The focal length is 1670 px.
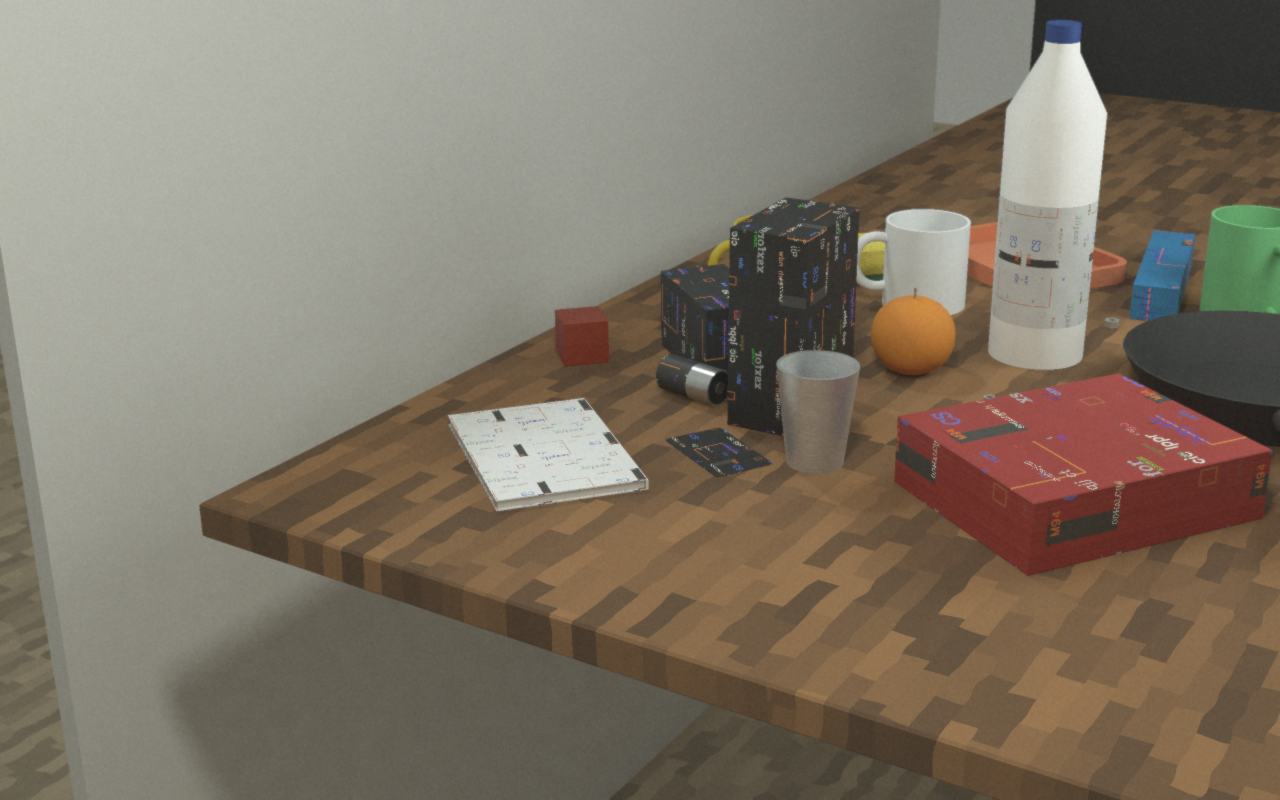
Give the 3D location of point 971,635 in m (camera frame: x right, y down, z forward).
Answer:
(0.219, 0.155, 1.099)

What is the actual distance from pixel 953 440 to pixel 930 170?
1.048 metres

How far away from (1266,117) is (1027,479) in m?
1.562

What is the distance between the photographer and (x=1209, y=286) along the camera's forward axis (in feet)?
5.357

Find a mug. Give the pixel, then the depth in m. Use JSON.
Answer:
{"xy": [922, 257], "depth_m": 1.663}

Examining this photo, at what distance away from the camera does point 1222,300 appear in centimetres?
162.1

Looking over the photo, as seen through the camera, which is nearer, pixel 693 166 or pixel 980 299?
pixel 980 299

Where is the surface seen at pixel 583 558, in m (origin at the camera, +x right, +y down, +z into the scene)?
(-0.041, 0.115, 1.204)

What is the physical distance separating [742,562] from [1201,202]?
3.738ft

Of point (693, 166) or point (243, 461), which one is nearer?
point (243, 461)

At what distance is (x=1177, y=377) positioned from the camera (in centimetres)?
151.5

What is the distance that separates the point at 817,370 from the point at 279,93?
57.0 cm

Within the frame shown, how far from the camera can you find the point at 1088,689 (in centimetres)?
103.7

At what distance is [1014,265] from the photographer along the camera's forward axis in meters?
1.525

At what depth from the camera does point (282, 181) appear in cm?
156.0

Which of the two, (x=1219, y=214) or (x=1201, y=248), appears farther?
(x=1201, y=248)

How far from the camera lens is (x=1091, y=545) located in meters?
1.189

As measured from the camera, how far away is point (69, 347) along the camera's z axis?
1.386 metres
